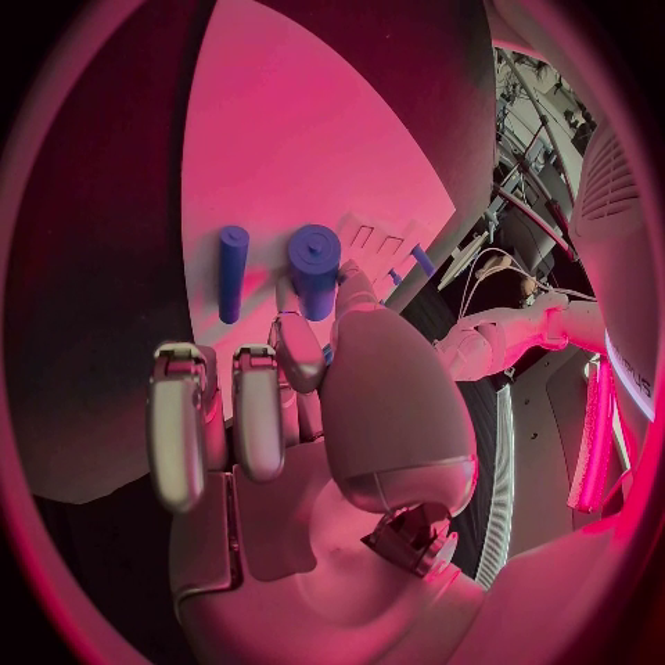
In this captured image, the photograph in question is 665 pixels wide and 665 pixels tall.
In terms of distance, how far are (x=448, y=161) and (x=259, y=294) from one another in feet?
0.78

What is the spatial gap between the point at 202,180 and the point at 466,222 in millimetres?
601

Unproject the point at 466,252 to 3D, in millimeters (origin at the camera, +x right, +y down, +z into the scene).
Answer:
(1199, -544, 1292)

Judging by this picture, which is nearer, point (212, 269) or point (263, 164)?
point (263, 164)

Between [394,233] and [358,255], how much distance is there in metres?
0.04

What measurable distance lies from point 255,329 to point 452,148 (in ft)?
0.86

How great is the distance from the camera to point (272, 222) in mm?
97

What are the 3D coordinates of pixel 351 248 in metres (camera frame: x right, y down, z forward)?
(0.020, -0.055, 0.147)

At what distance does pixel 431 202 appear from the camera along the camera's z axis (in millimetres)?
202

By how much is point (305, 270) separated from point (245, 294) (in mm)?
49

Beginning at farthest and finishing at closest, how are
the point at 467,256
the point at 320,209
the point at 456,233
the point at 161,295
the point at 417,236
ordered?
the point at 467,256
the point at 456,233
the point at 417,236
the point at 320,209
the point at 161,295

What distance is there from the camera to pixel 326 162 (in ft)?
0.29

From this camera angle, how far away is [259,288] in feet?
0.43

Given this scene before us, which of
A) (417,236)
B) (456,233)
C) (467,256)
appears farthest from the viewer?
(467,256)

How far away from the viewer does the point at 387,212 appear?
6.33 inches

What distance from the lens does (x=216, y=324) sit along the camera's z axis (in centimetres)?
12.4

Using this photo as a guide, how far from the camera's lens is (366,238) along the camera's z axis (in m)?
0.15

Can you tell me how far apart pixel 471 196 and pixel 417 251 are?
0.22m

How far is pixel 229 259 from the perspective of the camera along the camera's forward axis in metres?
0.08

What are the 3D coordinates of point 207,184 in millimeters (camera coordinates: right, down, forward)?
(-51, -50, 60)

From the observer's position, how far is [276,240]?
109 millimetres

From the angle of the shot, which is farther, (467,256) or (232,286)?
(467,256)

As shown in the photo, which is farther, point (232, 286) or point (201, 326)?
point (201, 326)
